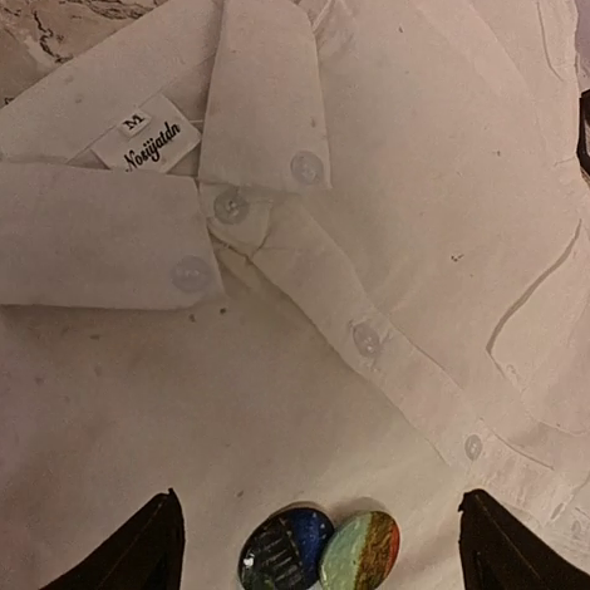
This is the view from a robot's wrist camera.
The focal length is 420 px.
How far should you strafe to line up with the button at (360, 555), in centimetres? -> right 1.7
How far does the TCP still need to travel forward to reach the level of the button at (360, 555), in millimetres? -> 33
